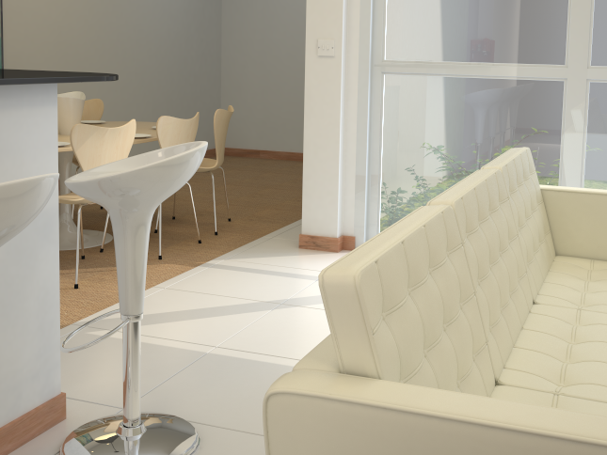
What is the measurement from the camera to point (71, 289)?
4.68 meters

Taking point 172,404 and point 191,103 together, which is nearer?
point 172,404

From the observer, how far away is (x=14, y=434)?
9.32 feet

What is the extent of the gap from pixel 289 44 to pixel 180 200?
3.33 meters

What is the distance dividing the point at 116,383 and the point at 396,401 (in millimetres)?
2208

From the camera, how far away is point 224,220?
6.55m

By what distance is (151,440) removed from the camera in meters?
2.81

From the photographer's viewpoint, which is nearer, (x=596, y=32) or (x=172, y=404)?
(x=172, y=404)

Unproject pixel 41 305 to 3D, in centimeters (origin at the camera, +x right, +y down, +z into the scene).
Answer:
(-88, 26, 290)

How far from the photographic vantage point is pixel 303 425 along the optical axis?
1.45 metres

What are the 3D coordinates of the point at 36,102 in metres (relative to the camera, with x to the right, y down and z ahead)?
(-0.87, -0.41, 2.75)

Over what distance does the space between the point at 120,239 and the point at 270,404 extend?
1.34 meters

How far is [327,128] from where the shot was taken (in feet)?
17.8

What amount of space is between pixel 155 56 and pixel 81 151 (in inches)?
181

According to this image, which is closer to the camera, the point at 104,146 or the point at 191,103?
the point at 104,146

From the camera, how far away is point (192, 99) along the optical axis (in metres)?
9.74

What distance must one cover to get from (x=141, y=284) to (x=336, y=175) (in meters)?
2.86

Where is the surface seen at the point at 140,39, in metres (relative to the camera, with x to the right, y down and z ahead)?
(-1.70, -1.96, 8.64)

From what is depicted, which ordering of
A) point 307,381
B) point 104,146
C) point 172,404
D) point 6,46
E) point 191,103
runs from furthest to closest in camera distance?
1. point 191,103
2. point 6,46
3. point 104,146
4. point 172,404
5. point 307,381

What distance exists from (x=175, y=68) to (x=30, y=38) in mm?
2353

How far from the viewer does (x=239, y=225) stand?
639 centimetres

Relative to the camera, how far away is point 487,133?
17.0 ft

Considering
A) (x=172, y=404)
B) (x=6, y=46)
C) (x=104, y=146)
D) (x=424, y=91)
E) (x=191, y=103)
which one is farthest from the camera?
(x=191, y=103)
